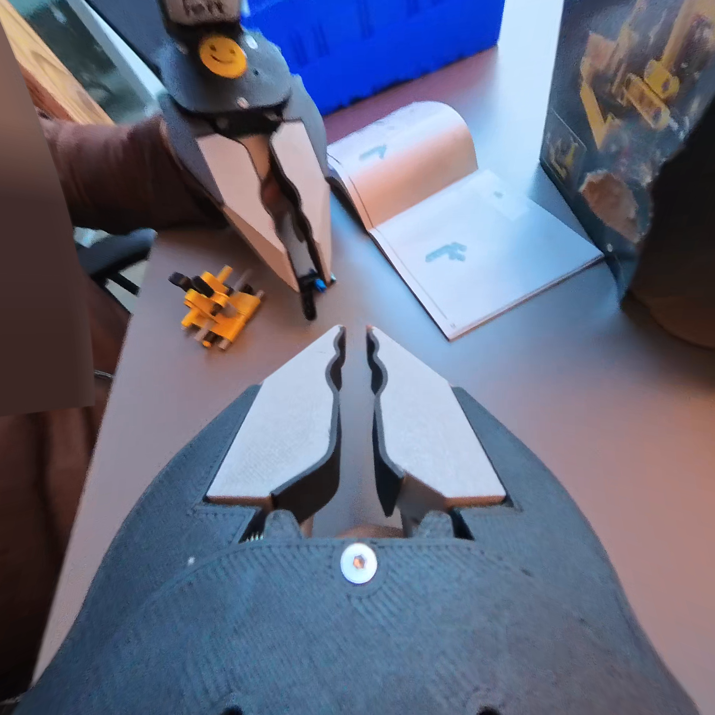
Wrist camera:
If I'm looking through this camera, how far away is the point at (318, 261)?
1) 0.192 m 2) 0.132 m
1
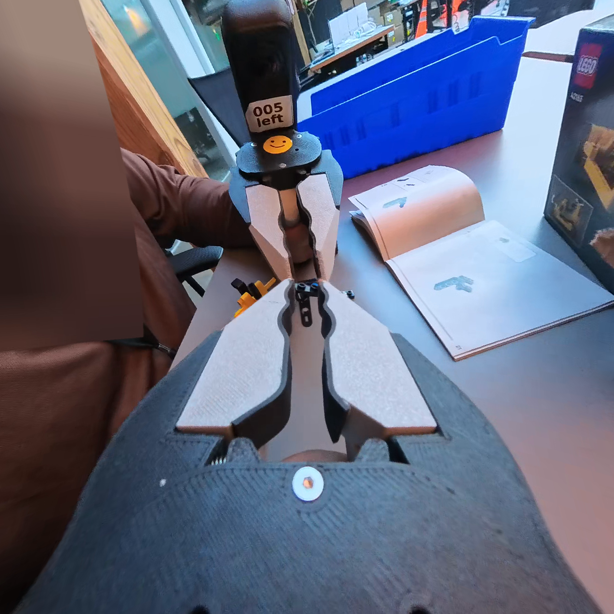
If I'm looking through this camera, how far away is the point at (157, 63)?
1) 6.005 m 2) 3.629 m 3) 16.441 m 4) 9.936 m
2
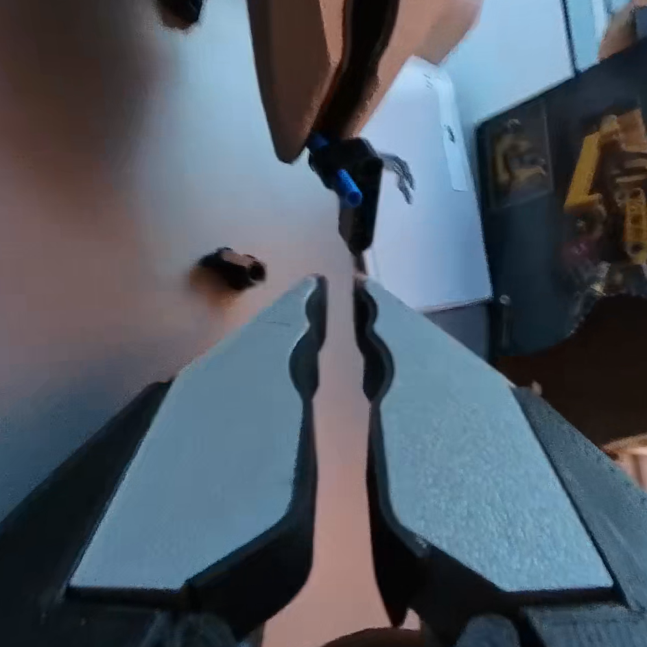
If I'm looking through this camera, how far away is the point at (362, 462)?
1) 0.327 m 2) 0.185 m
2
